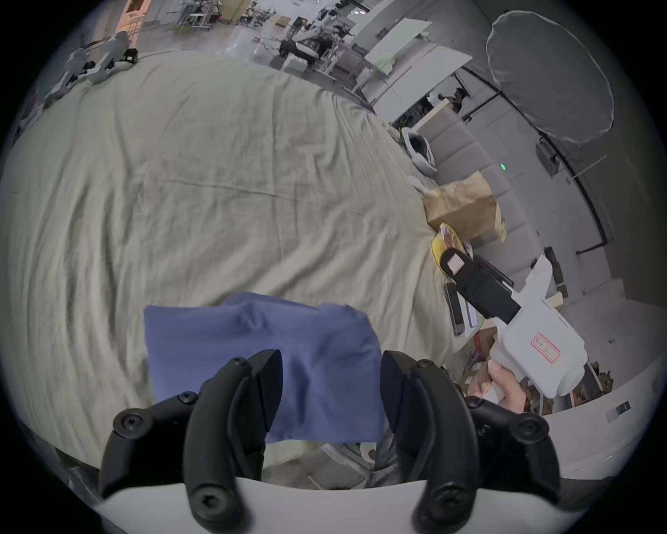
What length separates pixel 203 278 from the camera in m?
0.190

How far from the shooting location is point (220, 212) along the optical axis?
226 millimetres

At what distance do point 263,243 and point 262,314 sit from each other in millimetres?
95

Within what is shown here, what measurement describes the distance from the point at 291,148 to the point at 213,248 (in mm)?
273

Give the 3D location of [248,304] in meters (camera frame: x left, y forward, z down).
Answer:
(0.095, 0.205, 0.040)

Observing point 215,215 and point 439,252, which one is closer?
point 215,215

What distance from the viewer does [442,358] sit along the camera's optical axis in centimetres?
40.3

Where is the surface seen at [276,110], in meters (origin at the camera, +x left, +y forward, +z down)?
(0.144, 0.379, -0.395)

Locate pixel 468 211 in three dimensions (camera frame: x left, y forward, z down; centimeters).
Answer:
(-42.7, 51.8, -17.9)

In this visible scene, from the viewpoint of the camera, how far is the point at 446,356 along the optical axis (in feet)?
1.361

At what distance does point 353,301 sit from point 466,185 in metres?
0.538

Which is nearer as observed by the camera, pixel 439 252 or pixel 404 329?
pixel 404 329

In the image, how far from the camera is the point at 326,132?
46.0 centimetres

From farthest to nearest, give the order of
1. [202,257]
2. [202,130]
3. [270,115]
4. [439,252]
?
[439,252] → [270,115] → [202,130] → [202,257]

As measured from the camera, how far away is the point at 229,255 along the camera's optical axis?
0.713 ft

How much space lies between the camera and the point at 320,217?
327 mm

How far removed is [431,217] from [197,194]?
64.1 cm

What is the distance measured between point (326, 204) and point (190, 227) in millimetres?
229

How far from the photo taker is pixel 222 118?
27.7 cm

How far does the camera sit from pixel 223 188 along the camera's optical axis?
23.9cm

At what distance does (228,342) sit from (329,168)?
1.258ft

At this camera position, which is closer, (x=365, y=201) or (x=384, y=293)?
(x=384, y=293)

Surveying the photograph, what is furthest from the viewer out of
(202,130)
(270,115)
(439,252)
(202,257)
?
(439,252)
